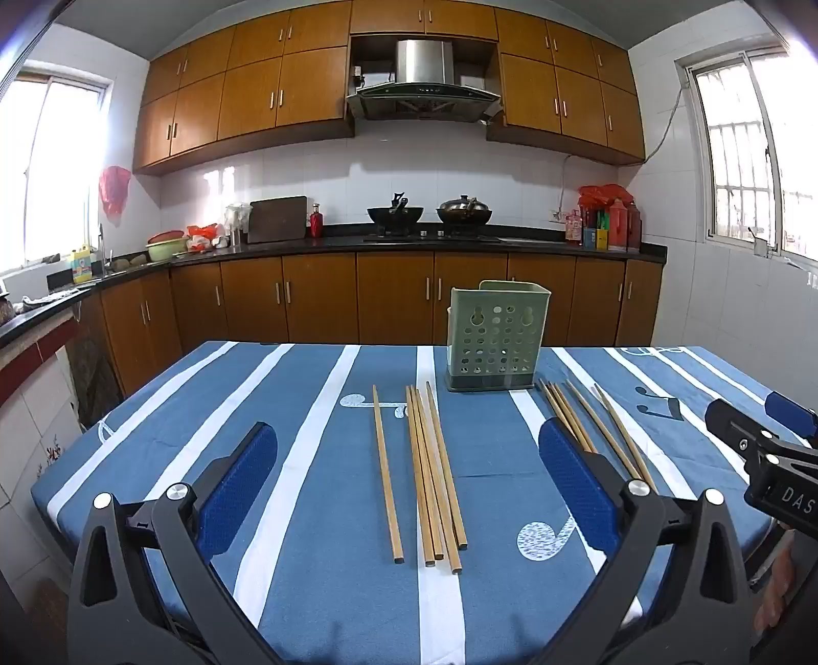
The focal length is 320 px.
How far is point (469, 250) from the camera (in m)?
1.50
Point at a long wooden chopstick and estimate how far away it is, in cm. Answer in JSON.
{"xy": [410, 402], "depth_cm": 39.3}
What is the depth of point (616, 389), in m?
0.41
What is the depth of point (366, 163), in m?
1.84
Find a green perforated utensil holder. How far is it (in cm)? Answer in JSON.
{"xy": [495, 322], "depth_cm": 39.5}
